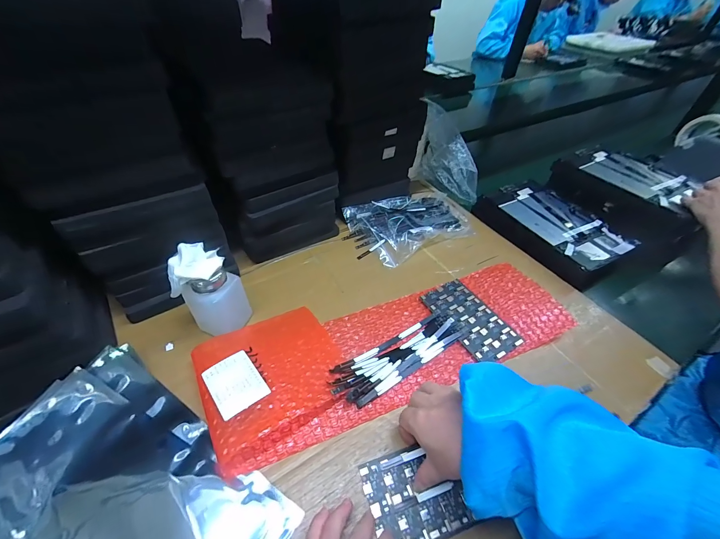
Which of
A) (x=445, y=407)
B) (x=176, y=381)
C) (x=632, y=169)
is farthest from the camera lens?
(x=632, y=169)

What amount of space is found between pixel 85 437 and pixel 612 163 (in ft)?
3.116

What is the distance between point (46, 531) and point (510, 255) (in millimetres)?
658

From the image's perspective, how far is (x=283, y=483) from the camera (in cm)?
31.0

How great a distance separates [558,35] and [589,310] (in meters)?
2.392

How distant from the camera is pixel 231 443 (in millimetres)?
296

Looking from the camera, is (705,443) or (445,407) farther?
(705,443)

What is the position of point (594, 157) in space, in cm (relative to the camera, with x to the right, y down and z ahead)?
(50.7, -24.3, 67.7)

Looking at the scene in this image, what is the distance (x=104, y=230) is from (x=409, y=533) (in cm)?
44.5

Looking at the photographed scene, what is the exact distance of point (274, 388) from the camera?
0.342 metres

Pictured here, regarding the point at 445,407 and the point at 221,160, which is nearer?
the point at 445,407

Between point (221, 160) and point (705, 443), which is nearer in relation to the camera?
point (221, 160)

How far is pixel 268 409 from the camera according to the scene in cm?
32.3

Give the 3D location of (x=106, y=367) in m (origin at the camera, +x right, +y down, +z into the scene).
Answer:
(-0.292, 0.113, 0.362)

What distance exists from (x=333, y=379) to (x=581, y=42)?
102.61 inches

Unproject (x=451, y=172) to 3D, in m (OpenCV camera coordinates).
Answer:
(0.187, -0.200, 0.644)

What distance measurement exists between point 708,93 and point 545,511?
5.329ft

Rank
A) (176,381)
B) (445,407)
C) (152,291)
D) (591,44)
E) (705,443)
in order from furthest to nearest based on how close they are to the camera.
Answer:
(591,44) → (705,443) → (152,291) → (176,381) → (445,407)

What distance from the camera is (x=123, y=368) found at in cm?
36.7

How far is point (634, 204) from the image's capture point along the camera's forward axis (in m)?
0.587

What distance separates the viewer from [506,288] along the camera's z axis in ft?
1.593

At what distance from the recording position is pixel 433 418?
0.286 m

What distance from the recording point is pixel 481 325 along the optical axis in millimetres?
443
